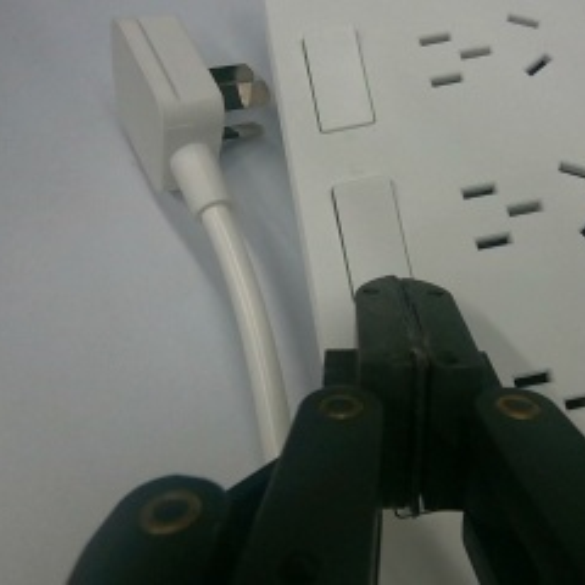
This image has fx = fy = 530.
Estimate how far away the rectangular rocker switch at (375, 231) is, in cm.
12.2
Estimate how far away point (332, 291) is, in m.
0.117
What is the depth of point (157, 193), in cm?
15.3
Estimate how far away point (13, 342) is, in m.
0.143
